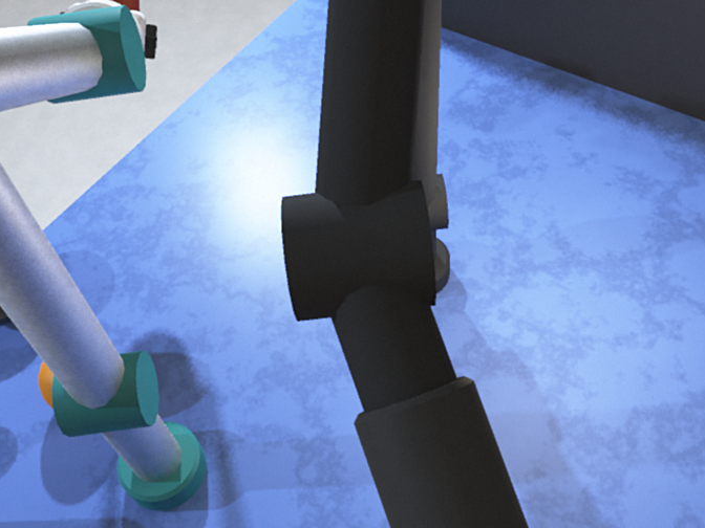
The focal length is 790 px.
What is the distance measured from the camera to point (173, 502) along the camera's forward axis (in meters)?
0.772

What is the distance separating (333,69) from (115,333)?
645mm

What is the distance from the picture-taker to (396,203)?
34.1cm

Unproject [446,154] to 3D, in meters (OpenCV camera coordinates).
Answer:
(0.123, -0.144, 1.032)

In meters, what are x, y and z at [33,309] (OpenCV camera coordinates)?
(-0.213, 0.030, 0.525)

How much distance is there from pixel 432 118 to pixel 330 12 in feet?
1.089

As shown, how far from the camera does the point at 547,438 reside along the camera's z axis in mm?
795

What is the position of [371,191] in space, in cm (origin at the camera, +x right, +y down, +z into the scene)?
(0.8, -3.2, 34.2)

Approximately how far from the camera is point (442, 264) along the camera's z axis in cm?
88.8

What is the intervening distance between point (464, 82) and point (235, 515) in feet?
2.177

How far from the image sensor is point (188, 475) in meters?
0.769

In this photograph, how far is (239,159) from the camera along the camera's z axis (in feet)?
3.476

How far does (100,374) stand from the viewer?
1.987 feet

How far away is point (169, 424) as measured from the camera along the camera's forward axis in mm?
802

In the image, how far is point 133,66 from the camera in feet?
1.933

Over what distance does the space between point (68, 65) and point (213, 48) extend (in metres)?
1.889
